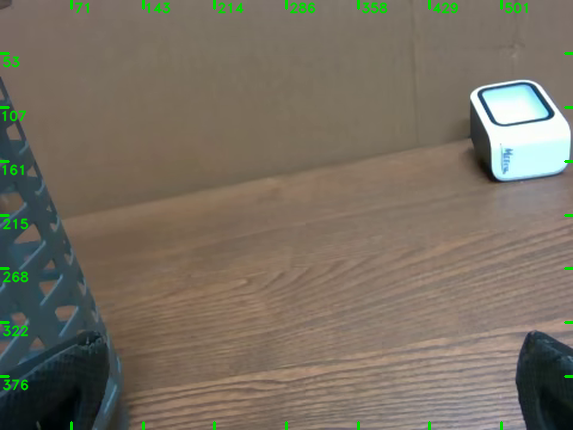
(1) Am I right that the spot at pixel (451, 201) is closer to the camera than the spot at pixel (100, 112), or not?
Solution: Yes
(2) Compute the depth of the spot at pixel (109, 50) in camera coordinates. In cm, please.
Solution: ~56.8 cm
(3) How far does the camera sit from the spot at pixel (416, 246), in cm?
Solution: ~39.5 cm
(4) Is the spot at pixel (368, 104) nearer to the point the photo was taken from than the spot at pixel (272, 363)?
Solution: No
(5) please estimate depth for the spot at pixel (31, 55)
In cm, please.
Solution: ~57.5 cm
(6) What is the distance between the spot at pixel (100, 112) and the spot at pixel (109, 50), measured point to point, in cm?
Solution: ~9.5 cm
